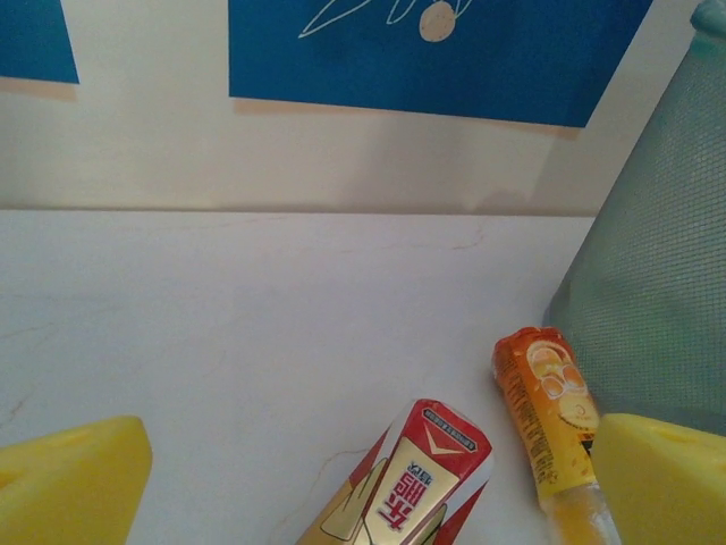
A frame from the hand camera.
Prompt: From this vantage point, how far off is the point at (594, 307)?
a: 604 mm b: 991 mm c: 224 mm d: 368 mm
Response: d: 368 mm

Prompt: Tell me how far into the scene the point at (76, 22) sits, measured from the camera.
a: 225 mm b: 351 mm
Response: b: 351 mm

Prompt: Out of the point at (320, 321) and the point at (626, 233), which one is the farther away?
a: the point at (320, 321) b: the point at (626, 233)
Response: a: the point at (320, 321)

